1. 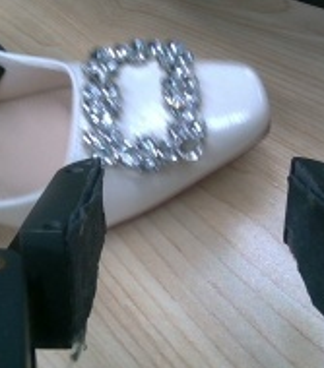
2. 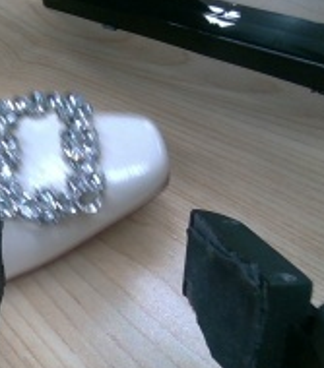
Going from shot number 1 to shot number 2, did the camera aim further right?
yes
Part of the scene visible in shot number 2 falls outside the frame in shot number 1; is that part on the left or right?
right
